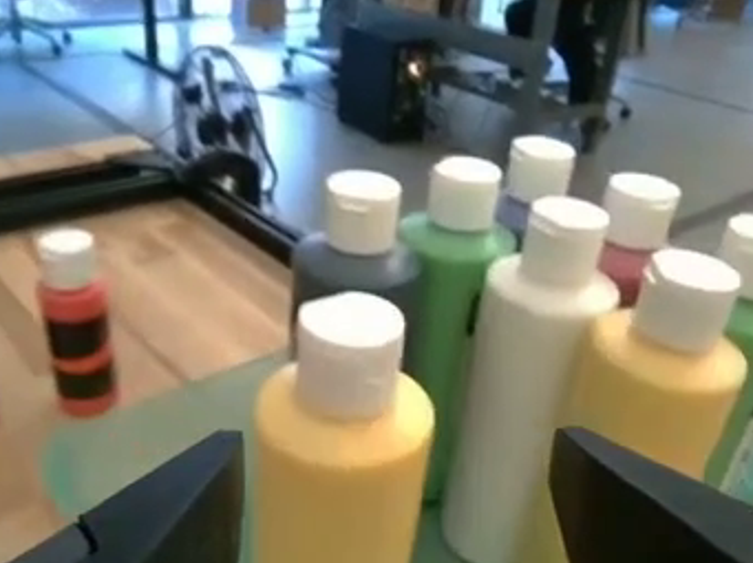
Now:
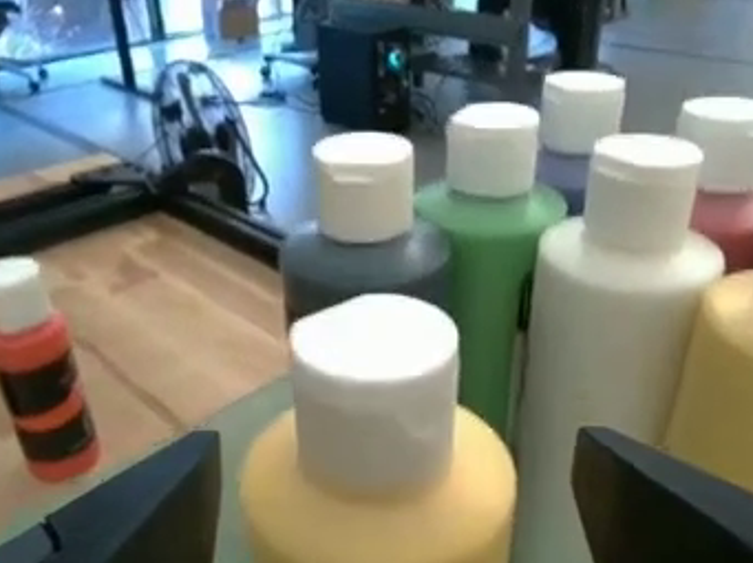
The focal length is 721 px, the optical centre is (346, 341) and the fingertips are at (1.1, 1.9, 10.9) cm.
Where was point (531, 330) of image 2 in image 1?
[475, 334]
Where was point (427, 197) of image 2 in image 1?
[410, 225]
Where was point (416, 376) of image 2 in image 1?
[374, 346]
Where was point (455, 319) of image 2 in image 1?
[408, 315]
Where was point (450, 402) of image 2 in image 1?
[394, 366]
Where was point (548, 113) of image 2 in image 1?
[512, 169]
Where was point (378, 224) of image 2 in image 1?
[369, 242]
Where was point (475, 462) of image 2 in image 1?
[408, 407]
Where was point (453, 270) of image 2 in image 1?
[422, 283]
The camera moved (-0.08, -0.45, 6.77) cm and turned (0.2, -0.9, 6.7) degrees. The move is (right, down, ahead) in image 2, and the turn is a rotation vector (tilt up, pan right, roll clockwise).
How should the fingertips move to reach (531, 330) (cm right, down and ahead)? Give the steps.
Same point in image 1: (475, 334)
Lens distortion: small
Without the rotation = (475, 334) rotated by (-0.2, 0.9, -6.7) degrees = (485, 321)
Disparity in x = 485 - 531 = -46 px
Pixels from centre = 485 - 346 = 139 px
Depth = (focal length * move right - pixels from centre * move ahead) / disparity = (721 * (-0.08) - 139 * 6.77) / (-46) = (-57.68 - 941.03) / (-46) = -998.71 / (-46) = 21.7 cm
Right of the camera = (x - centre x) * depth / focal length = (531 - 346) * 21.7 / 721 = 5.6 cm
Down from the camera = (y - centre y) * depth / focal length = (330 - 341) * 21.7 / 721 = -0.3 cm
From the fingertips = (right, down, depth) - fingertips = (5.6, -0.3, 21.7) - (1.1, 1.9, 10.9) = (4.5, -2.2, 10.8) cm
Would closing now pinch that exact spot? no
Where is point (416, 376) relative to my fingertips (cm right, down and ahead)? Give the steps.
Same point in image 1: (374, 346)
Lens distortion: small
Without the rotation = (374, 346) rotated by (-0.2, 0.9, -6.7) degrees = (386, 345)
Disparity in y = 345 - 376 = -31 px
Pixels from centre = 345 - 341 = 4 px
Depth = (focal length * move down - pixels from centre * move ahead) / disparity = (721 * (-0.45) - 4 * 6.77) / (-31) = (-324.45 - 27.08) / (-31) = -351.53 / (-31) = 11.3 cm
Right of the camera = (x - centre x) * depth / focal length = (416 - 346) * 11.3 / 721 = 1.1 cm
Down from the camera = (y - centre y) * depth / focal length = (376 - 341) * 11.3 / 721 = 0.5 cm
From the fingertips = (right, down, depth) - fingertips = (1.1, 0.5, 11.3) - (1.1, 1.9, 10.9) = (0.0, -1.4, 0.4) cm
Would closing now pinch that exact spot? maybe
